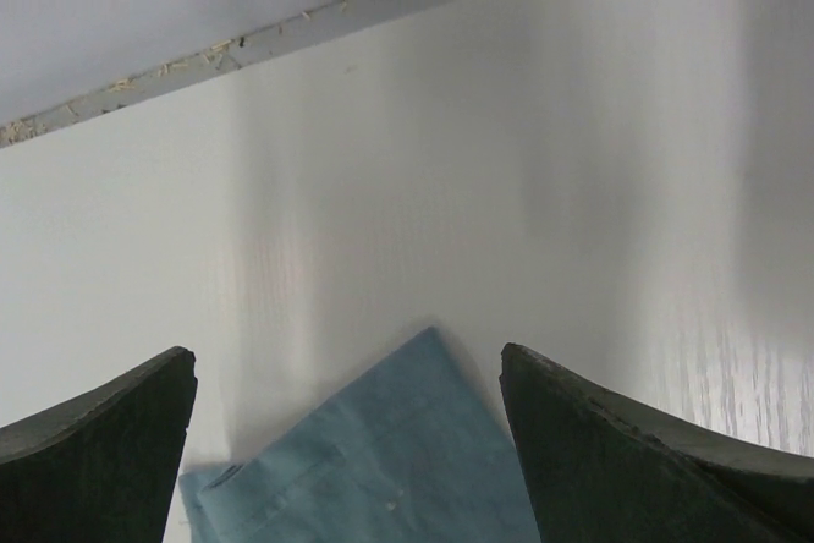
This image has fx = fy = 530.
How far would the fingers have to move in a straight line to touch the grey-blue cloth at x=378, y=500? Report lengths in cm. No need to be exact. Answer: about 9 cm
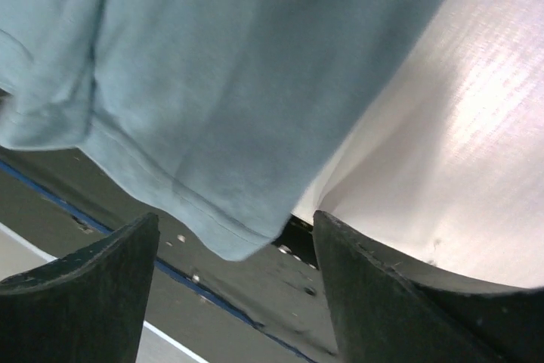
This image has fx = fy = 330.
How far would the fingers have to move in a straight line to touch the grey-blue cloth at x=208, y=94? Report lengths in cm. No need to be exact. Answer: about 6 cm
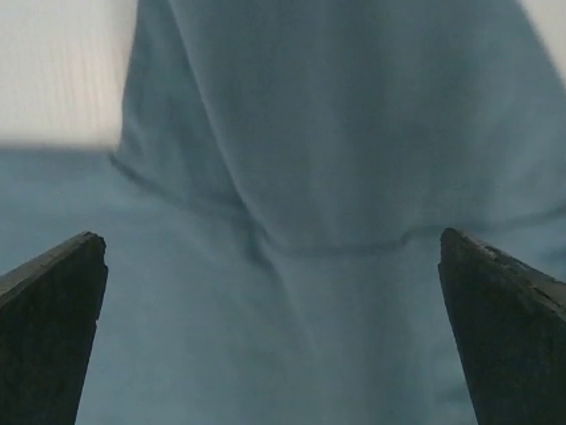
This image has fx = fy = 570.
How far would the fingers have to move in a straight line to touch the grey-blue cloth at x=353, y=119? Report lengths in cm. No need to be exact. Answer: about 10 cm
